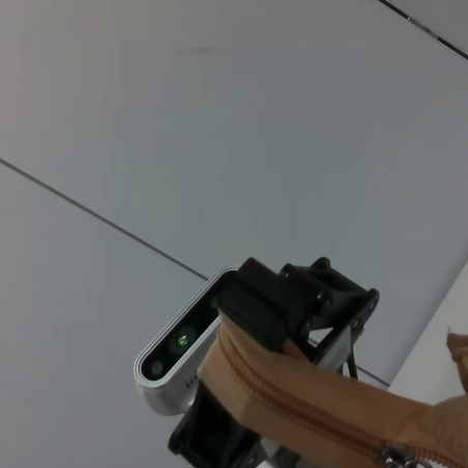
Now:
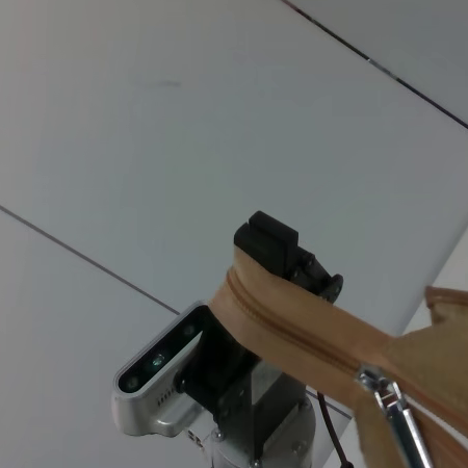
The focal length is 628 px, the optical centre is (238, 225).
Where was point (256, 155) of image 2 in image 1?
[289, 121]
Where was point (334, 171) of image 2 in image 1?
[370, 136]
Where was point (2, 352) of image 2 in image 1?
[41, 323]
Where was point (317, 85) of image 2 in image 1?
[353, 46]
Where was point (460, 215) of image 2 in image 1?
out of view
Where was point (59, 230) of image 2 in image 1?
[92, 202]
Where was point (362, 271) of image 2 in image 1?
[398, 239]
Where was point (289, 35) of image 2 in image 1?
out of view
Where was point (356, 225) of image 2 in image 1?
[392, 191]
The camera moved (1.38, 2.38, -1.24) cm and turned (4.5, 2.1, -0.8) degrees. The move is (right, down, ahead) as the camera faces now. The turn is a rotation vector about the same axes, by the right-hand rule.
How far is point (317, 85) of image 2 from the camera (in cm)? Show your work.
Match in image 1: (353, 46)
Lens distortion: small
Corrected for the turn = (353, 46) rotated by (-4.5, -2.1, 0.8) degrees = (330, 101)
Parallax in y = 101 − 85 = 16 px
Pixels from centre = 101 − 225 = -124 px
Depth = (focal length × move down − pixels from centre × move ahead) ÷ parallax = (628 × 2.38 − (-124) × (-1.24)) ÷ 16 = (1494.64 − 153.76) ÷ 16 = 1340.88 ÷ 16 = 83.8 cm
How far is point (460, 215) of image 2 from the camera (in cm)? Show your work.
Match in image 1: out of view, so can't triangulate
Depth by eye ≈ 84.6 cm
